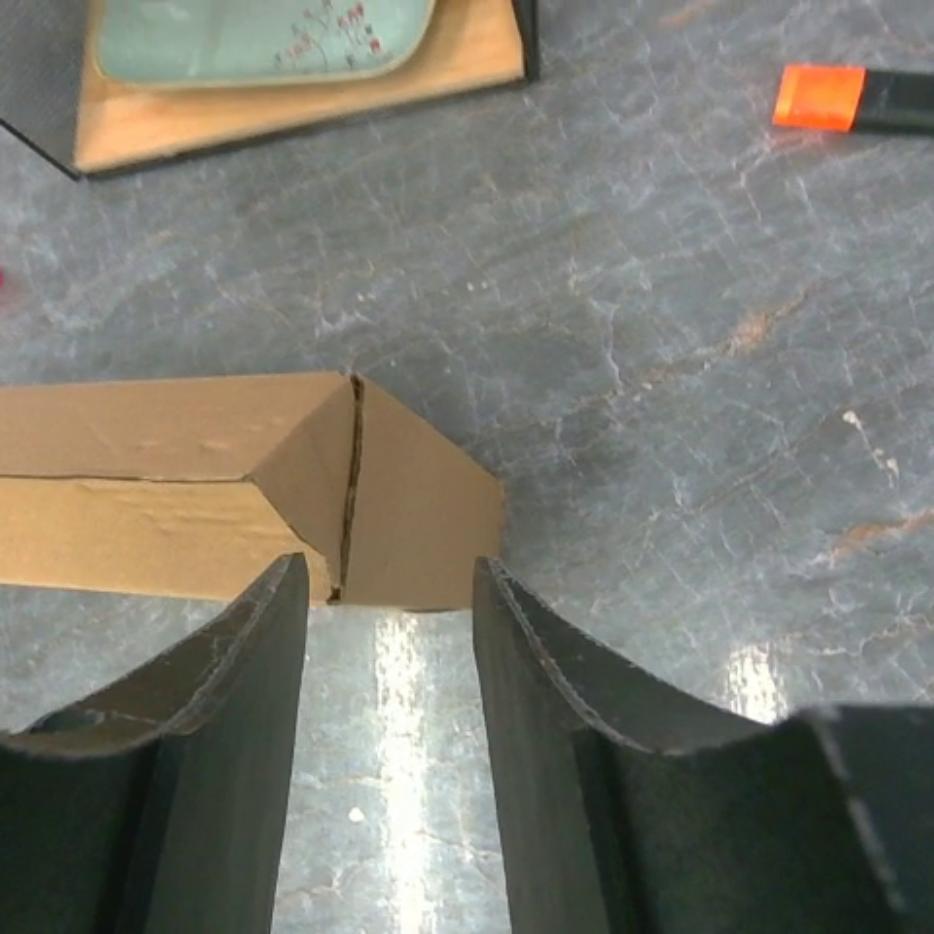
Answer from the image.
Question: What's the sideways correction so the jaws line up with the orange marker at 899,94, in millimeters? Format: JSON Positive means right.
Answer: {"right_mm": 217}

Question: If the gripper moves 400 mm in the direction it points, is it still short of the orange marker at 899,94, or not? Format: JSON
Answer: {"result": false}

